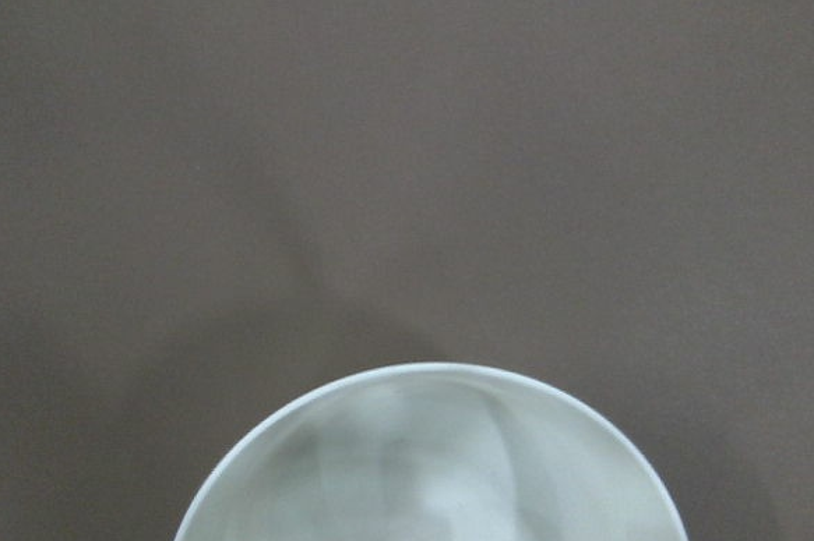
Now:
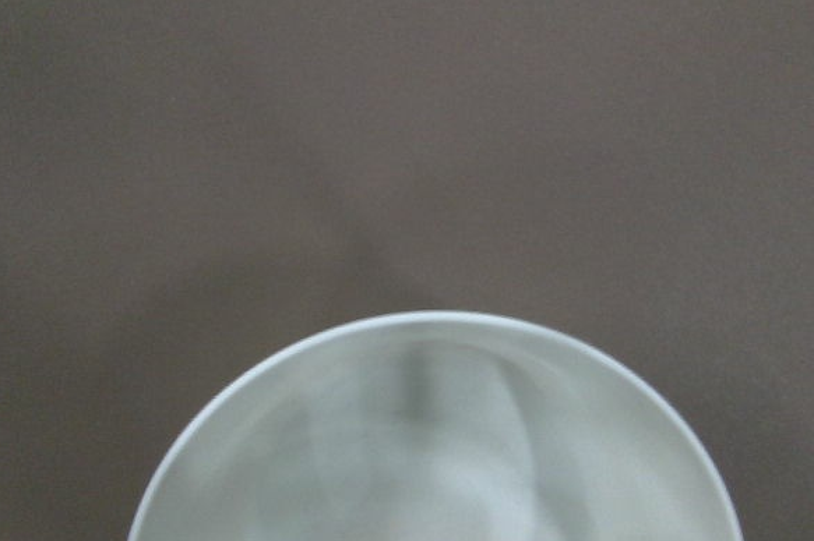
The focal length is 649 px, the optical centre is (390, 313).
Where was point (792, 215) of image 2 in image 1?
[736, 279]
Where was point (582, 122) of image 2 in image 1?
[560, 196]
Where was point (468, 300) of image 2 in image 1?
[461, 346]
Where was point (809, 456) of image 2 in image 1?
[751, 486]
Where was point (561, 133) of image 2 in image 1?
[542, 205]
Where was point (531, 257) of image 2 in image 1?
[515, 310]
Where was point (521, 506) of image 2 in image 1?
[503, 526]
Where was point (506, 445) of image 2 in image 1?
[491, 472]
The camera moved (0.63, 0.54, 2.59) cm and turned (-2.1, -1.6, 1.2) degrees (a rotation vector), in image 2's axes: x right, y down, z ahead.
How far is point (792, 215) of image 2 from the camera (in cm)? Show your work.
Match in image 1: (736, 279)
Lens distortion: small
With the camera's turn undone = (736, 279) rotated by (2.1, 1.6, -1.2) degrees = (760, 247)
Shift in x = 760 - 792 = -32 px
Pixels from centre = 760 - 390 = 370 px
Depth = (focal length * move right - pixels from centre * move ahead) / shift = (649 * 0.63 - 370 * 2.59) / (-32) = (408.87 - 958.3) / (-32) = -549.43 / (-32) = 17.2 cm
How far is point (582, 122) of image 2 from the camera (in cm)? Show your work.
Match in image 1: (560, 196)
Lens distortion: small
With the camera's turn undone = (560, 196) rotated by (2.1, 1.6, -1.2) degrees = (578, 166)
Shift in y = 166 - 122 = 44 px
Pixels from centre = 166 - 313 = -147 px
Depth = (focal length * move down - pixels from centre * move ahead) / shift = (649 * 0.54 - (-147) * 2.59) / 44 = (350.46 - (-380.73)) / 44 = 731.19 / 44 = 16.6 cm
